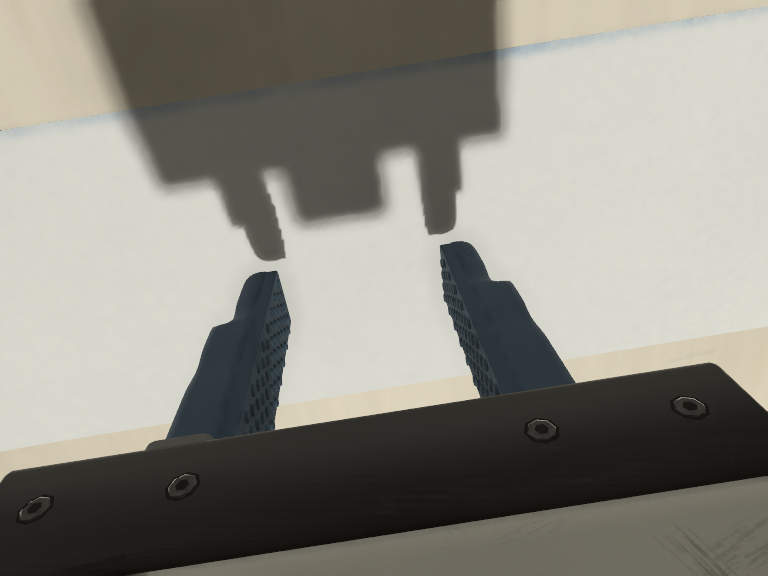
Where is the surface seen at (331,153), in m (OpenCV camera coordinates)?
(-0.017, -0.045, 0.167)

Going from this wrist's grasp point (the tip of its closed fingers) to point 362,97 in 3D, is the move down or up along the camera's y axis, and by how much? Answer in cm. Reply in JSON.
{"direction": "up", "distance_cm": 5.9}

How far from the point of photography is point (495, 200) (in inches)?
7.07

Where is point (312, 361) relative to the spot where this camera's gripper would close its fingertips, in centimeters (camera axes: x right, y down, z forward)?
(-2.3, 3.2, 4.4)

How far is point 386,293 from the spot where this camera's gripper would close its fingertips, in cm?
3.2

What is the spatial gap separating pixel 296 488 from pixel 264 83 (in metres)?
0.129

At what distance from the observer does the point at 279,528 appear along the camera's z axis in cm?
6.2

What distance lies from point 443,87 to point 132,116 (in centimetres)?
9.8

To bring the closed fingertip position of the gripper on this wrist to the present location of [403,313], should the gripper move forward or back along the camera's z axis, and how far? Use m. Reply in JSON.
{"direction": "forward", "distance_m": 0.036}

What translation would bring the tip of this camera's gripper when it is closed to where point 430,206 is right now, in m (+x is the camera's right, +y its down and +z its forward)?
(0.023, -0.028, 0.015)

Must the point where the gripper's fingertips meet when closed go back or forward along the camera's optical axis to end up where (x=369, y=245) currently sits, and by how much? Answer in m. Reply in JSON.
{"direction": "forward", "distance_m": 0.020}

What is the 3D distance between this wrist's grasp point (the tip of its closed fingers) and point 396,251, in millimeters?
28

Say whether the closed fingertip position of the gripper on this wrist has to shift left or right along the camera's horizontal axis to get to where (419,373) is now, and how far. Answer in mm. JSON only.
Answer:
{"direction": "right", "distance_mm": 22}

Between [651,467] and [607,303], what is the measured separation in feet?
0.507

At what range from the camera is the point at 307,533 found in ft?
0.199

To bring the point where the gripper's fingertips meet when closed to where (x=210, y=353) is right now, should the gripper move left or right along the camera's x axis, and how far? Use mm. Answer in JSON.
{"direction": "left", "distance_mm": 35}

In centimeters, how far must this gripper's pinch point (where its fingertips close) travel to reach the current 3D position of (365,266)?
2.5

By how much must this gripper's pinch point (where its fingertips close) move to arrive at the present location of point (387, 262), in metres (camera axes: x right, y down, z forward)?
(0.008, -0.008, 0.024)

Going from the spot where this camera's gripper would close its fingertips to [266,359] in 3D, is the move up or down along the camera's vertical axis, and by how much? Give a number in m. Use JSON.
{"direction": "down", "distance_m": 0.019}

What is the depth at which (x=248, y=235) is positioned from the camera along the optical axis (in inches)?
7.04
